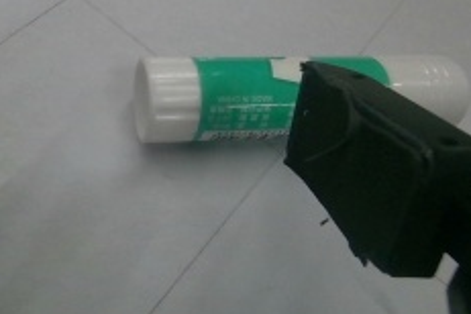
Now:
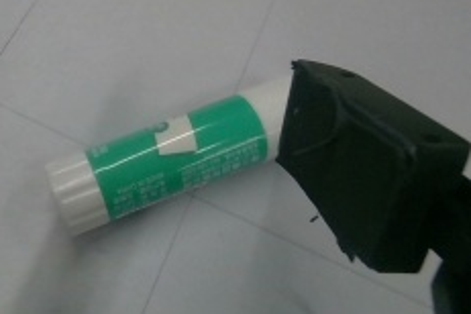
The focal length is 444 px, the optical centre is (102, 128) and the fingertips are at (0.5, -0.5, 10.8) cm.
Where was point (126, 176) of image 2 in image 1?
[232, 85]
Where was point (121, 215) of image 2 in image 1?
[209, 133]
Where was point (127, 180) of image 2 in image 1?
[232, 90]
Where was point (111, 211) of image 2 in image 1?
[203, 120]
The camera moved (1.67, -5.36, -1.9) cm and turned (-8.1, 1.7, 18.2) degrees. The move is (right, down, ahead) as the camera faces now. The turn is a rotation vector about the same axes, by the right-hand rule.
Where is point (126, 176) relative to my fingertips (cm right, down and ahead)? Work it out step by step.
In image 1: (232, 85)
Lens distortion: small
With the camera's turn undone = (232, 85) rotated by (8.1, -1.7, -18.2) degrees = (191, -16)
Disparity in y = -16 - 176 = -192 px
Pixels from centre = -16 - 128 = -144 px
Depth = (focal length × move down - pixels from centre × move ahead) / disparity = (444 × (-5.36) - (-144) × (-1.9)) / (-192) = (-2379.84 - 273.6) / (-192) = -2653.44 / (-192) = 13.8 cm
Right of the camera = (x - centre x) × depth / focal length = (126 - 102) × 13.8 / 444 = 0.7 cm
Down from the camera = (y - centre y) × depth / focal length = (176 - 128) × 13.8 / 444 = 1.5 cm
Offset = (right, down, depth) - fingertips = (0.7, 1.5, 13.8) - (0.5, -0.5, 10.8) = (0.2, 2.0, 3.0) cm
Would closing now pinch that exact spot? no
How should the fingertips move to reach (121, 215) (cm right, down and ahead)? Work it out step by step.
In image 1: (209, 133)
Lens distortion: small
With the camera's turn undone = (209, 133) rotated by (8.1, -1.7, -18.2) degrees = (183, 39)
Disparity in y = 39 - 215 = -176 px
Pixels from centre = 39 - 128 = -89 px
Depth = (focal length × move down - pixels from centre × move ahead) / disparity = (444 × (-5.36) - (-89) × (-1.9)) / (-176) = (-2379.84 - 169.1) / (-176) = -2548.94 / (-176) = 14.5 cm
Right of the camera = (x - centre x) × depth / focal length = (121 - 102) × 14.5 / 444 = 0.6 cm
Down from the camera = (y - centre y) × depth / focal length = (215 - 128) × 14.5 / 444 = 2.8 cm
Offset = (right, down, depth) - fingertips = (0.6, 2.8, 14.5) - (0.5, -0.5, 10.8) = (0.1, 3.3, 3.7) cm
Would closing now pinch that exact spot? no
